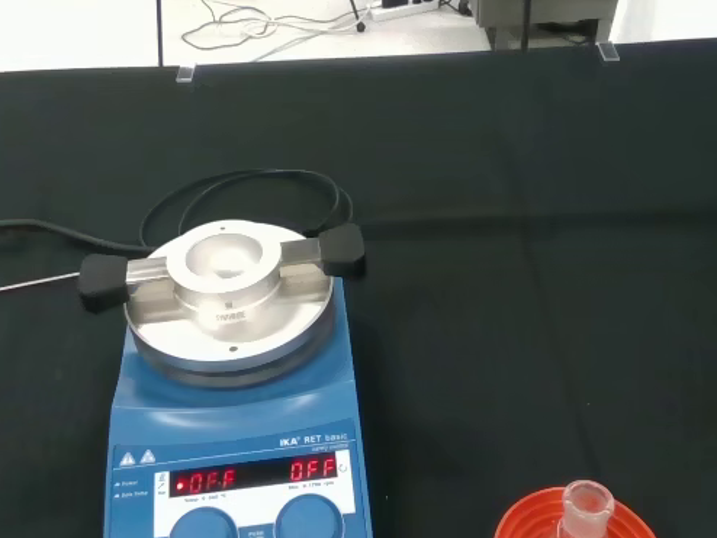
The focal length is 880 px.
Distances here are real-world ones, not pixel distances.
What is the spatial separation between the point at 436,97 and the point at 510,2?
4.688ft

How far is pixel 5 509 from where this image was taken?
587 millimetres

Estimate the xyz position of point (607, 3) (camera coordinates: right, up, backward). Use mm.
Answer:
(632, 676, -2248)

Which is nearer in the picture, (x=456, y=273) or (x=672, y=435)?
(x=672, y=435)

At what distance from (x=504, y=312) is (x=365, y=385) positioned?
0.442 ft

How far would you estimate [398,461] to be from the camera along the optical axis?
1.979 feet

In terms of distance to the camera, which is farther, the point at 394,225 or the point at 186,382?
the point at 394,225

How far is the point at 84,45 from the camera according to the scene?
254.7 cm

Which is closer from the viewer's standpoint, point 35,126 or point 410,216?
point 410,216

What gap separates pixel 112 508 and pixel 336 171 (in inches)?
16.82

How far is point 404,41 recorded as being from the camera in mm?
2540

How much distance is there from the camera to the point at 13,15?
270.7 cm

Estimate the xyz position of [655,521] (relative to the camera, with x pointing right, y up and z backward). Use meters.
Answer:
(0.188, -0.160, -0.562)

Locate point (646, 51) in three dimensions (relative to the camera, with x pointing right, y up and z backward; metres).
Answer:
(0.337, 0.256, -1.036)

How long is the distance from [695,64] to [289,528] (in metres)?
0.75

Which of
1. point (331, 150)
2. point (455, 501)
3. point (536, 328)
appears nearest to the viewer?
point (455, 501)

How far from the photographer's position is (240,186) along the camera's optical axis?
856 mm

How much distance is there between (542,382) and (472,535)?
0.14 metres

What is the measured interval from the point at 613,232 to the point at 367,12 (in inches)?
80.21

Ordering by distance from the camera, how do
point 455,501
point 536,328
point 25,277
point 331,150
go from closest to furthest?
point 455,501 < point 536,328 < point 25,277 < point 331,150

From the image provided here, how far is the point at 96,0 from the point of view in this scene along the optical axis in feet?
9.09

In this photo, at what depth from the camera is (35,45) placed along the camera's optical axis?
255.4 centimetres

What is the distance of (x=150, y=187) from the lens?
856 mm
